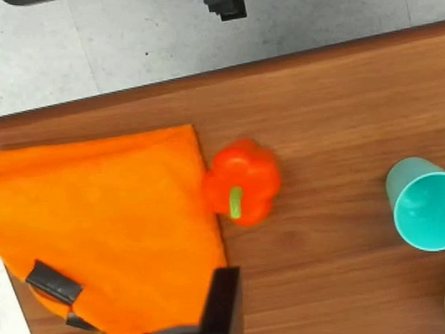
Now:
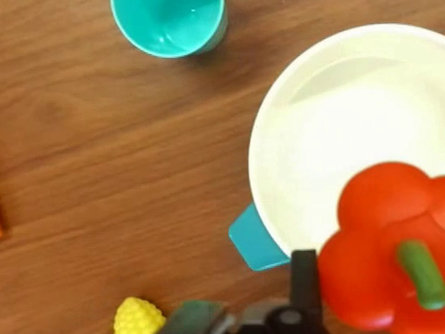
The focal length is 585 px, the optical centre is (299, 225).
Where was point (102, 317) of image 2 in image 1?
out of view
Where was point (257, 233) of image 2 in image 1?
out of view
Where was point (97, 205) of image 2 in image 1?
[310, 306]
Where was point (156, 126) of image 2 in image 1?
[368, 256]
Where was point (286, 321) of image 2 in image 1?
on the gripper
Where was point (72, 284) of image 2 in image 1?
out of view
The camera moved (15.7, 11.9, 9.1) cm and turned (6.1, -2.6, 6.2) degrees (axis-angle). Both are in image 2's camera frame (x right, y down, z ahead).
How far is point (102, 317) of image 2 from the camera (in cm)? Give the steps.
Same point in image 1: out of view, so can't triangulate
Depth by eye ≈ 36.1 cm
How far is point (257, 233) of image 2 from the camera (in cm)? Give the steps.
Same point in image 1: out of view, so can't triangulate
Depth by eye ≈ 28.8 cm
